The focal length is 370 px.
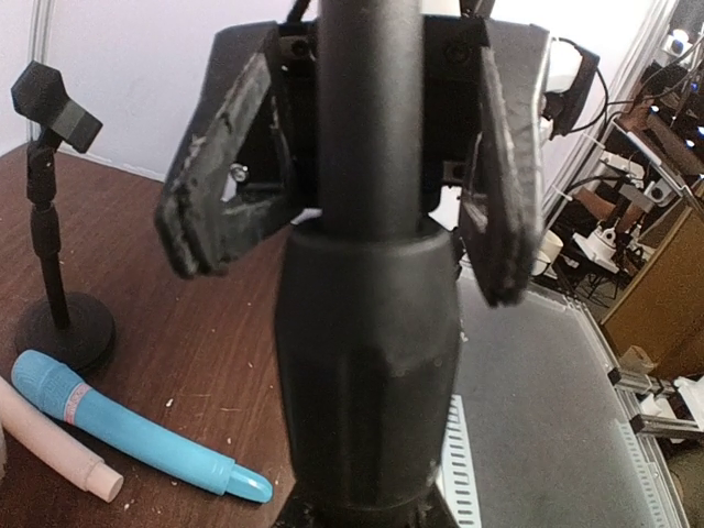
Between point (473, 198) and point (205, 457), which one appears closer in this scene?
point (473, 198)

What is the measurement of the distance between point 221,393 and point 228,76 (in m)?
0.311

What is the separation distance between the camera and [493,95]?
0.063m

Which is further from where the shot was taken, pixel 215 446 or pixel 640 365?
pixel 640 365

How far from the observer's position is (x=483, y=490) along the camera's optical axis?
1.082 ft

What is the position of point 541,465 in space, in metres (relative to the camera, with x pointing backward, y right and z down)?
(-0.377, 0.221, 0.234)

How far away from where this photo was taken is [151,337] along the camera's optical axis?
1.092 feet

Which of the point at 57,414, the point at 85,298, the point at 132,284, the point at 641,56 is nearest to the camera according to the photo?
the point at 57,414

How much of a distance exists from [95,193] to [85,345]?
31.0 cm

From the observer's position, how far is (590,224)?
3.716 ft

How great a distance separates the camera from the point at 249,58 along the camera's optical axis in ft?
0.250

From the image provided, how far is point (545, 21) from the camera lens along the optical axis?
460 mm

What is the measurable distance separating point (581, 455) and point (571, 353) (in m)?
0.236

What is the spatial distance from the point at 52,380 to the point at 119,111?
53.8cm

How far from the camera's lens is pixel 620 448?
0.442m

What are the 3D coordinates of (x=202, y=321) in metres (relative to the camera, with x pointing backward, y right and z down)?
(-0.377, -0.173, 0.051)

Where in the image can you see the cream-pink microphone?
(50,446)

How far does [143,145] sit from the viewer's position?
574 mm
